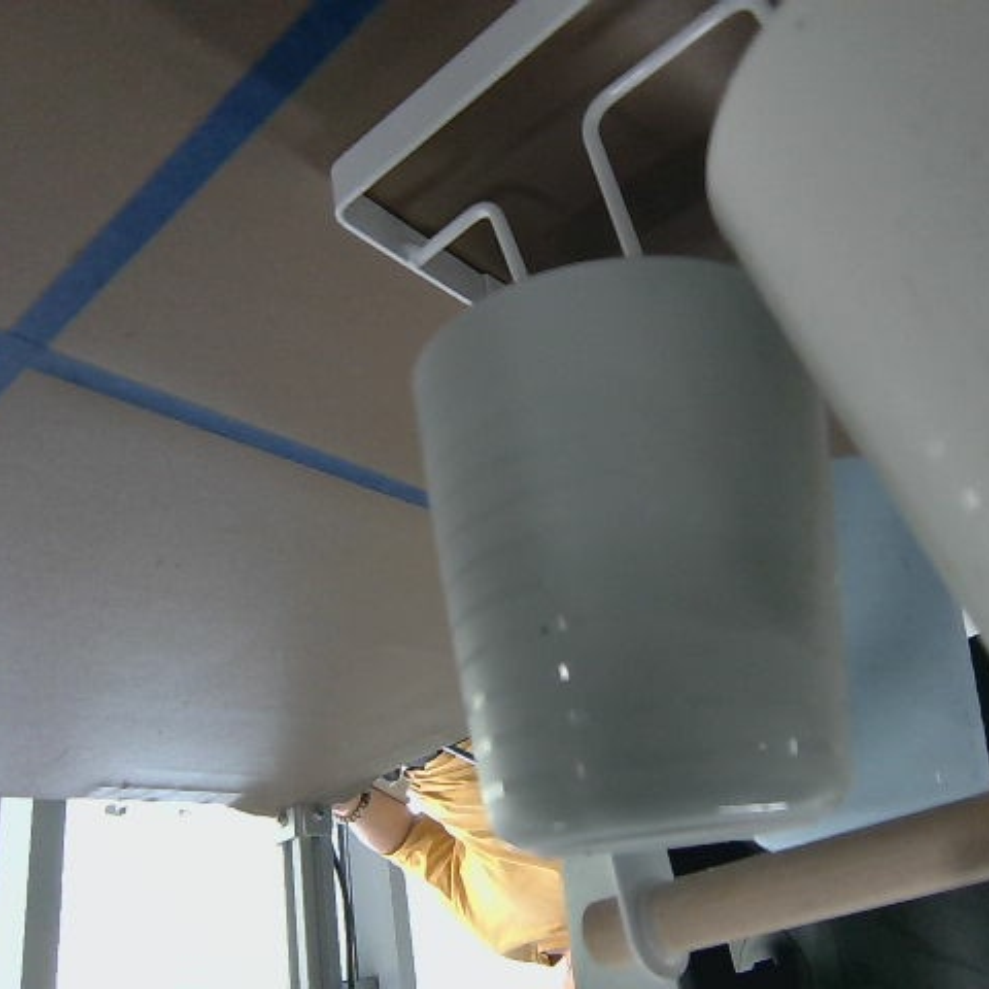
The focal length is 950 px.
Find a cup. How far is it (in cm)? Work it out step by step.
Pixel: (623, 433)
Edges: (598, 261), (681, 841)
Size in the image = √((681 − 598)² + (841 − 261)²) = 586 px
Physical size ≈ 8.4 cm
Distance from the camera = focal length × physical size / size in the image = 950 × 8.4 / 586 = 13.6 cm
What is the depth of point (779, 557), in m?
0.141
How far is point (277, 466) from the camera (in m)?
0.326
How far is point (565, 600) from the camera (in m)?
0.136
